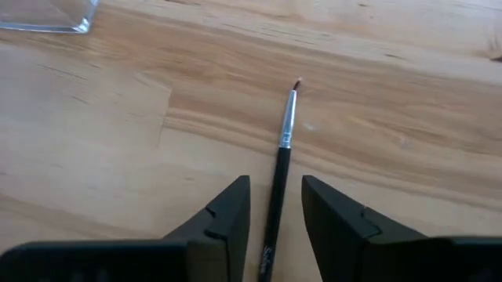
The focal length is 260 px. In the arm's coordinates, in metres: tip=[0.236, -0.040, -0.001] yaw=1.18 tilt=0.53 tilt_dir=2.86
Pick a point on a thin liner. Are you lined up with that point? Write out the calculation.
Thin liner: pixel (280, 164)
Spot straight below the gripper: (279, 184)
Error right in the image ≈ 0.000 m
Error up in the image ≈ 0.010 m
Image right, in the arm's axes = (cos(yaw), sin(yaw)) = (cos(1.18), sin(1.18)) = (0.381, 0.925)
Image up, in the arm's axes = (-sin(yaw), cos(yaw)) = (-0.925, 0.381)
Move = error right * image right + error up * image up = 0.000 * (0.381, 0.925) + 0.010 * (-0.925, 0.381) = (-0.009, 0.004) m
Goal = tip + move = (0.236, -0.040) + (-0.009, 0.004) = (0.227, -0.036) m
Length of the move = sqrt((-0.009)^2 + 0.004^2) = 0.010 m
Lined up (within 0.02 m)? 0.010 < 0.02, so yes
